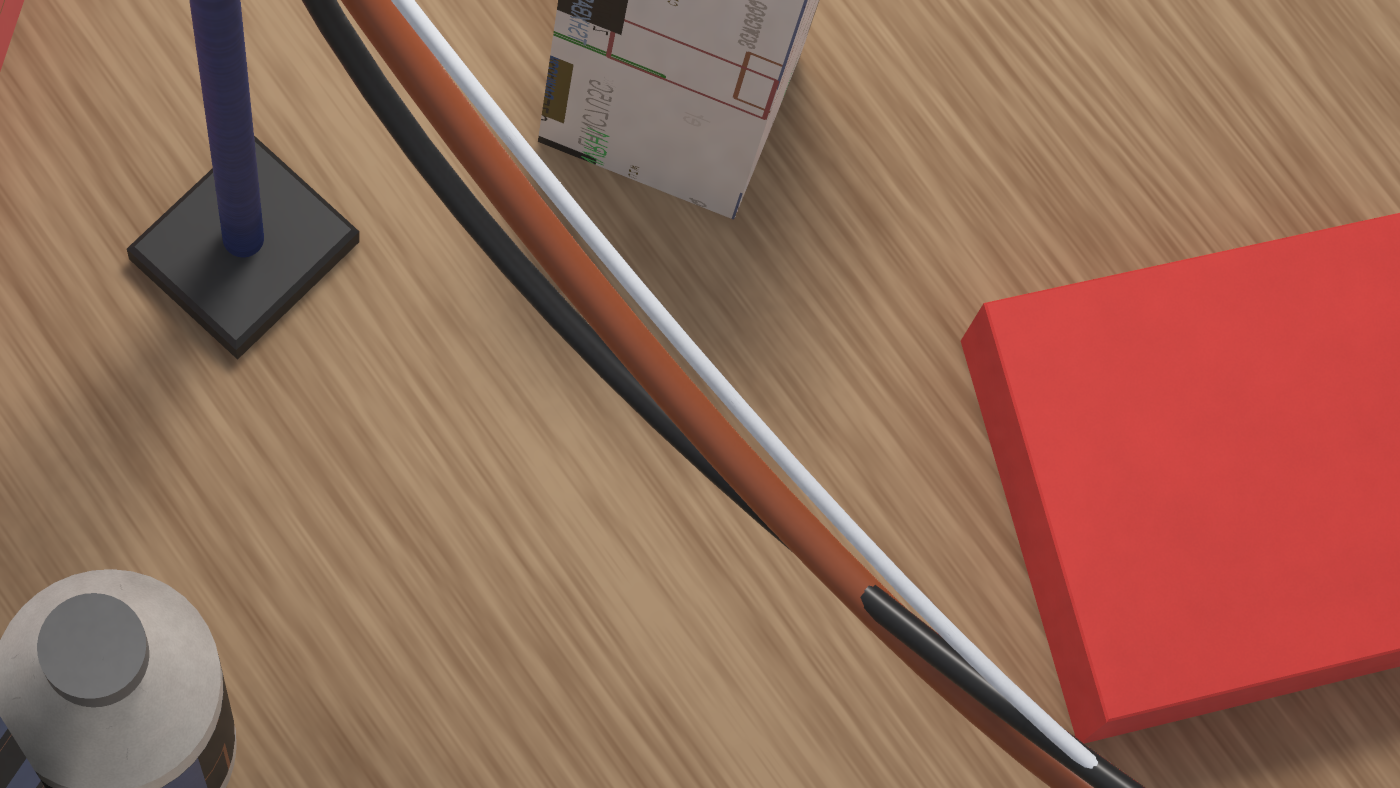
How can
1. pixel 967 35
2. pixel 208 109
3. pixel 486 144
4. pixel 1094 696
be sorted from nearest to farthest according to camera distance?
pixel 486 144
pixel 208 109
pixel 1094 696
pixel 967 35

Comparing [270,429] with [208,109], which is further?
[270,429]

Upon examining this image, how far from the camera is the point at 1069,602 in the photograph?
1.003 m

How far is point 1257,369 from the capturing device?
103.0 cm

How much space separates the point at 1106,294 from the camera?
1.032m

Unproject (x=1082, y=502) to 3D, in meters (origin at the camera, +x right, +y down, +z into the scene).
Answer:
(0.127, 0.036, 1.010)

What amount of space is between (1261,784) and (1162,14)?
0.284 meters

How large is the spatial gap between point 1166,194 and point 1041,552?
153 millimetres

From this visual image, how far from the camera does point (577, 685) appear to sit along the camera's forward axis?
101.9cm

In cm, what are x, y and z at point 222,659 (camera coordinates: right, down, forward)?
(-15.9, 8.8, 100.9)

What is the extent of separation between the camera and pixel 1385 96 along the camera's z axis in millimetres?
1113

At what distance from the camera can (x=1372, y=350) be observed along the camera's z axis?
1.036 meters

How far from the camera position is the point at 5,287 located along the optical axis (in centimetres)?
103.8

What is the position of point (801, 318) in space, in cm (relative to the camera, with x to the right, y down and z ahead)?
(3.6, -2.6, 106.5)

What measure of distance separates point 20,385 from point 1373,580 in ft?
1.509

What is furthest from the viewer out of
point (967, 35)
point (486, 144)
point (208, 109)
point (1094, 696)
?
point (967, 35)

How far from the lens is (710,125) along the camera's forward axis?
1002 mm

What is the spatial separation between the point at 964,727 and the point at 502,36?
0.294 meters

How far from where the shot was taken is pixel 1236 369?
1.029m

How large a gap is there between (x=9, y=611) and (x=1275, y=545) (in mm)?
422

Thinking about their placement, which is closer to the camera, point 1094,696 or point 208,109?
point 208,109

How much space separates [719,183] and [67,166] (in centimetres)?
22.6
